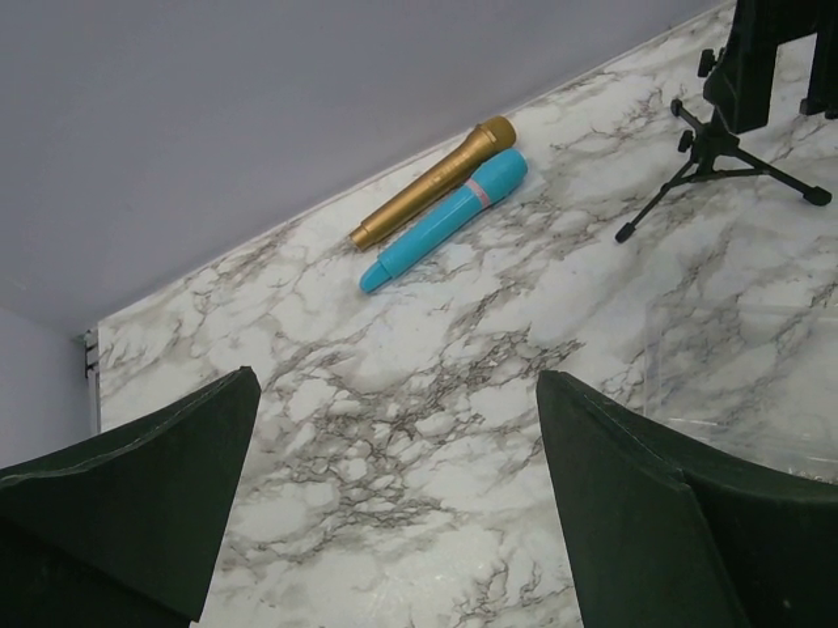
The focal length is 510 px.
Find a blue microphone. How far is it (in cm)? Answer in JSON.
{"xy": [492, 182], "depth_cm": 57.4}
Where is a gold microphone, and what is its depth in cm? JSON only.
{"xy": [492, 136], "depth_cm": 59.6}
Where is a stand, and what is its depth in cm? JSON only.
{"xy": [711, 140], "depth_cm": 47.8}
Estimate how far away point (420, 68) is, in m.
0.58
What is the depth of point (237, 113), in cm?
55.0
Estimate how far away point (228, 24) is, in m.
0.48
